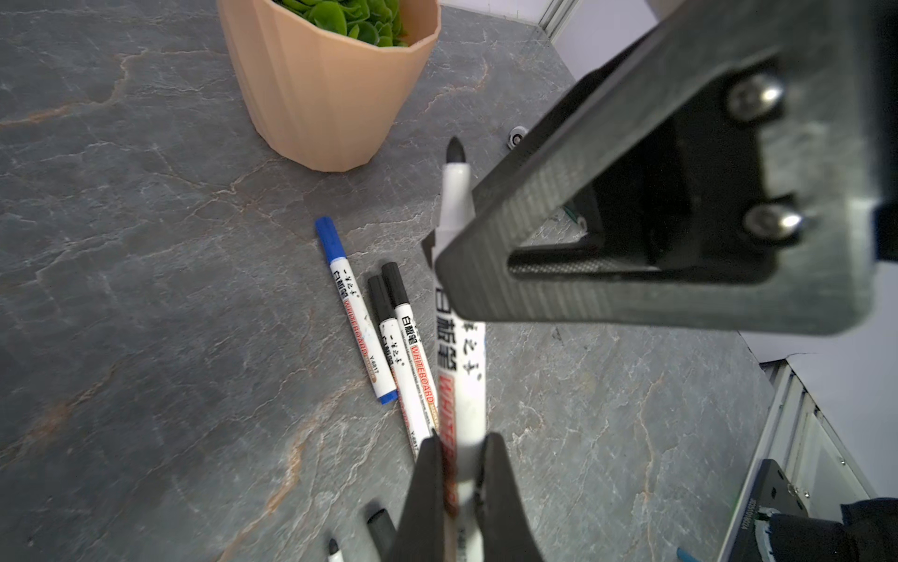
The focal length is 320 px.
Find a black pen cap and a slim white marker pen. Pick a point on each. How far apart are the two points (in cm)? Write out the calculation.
Black pen cap: at (391, 268), depth ≈ 25.1 cm
Slim white marker pen: at (347, 287), depth ≈ 22.9 cm
Gap in the image plane ≈ 3.1 cm
Depth gap = 25.1 - 22.9 = 2.2 cm
Distance = √(gap in the image plane² + depth gap²) = √(3.1² + 2.2²) = 3.8 cm
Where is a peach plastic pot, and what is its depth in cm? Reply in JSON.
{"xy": [325, 86], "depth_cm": 18.8}
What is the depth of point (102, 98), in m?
0.217
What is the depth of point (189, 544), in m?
0.158
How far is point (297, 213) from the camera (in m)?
0.248
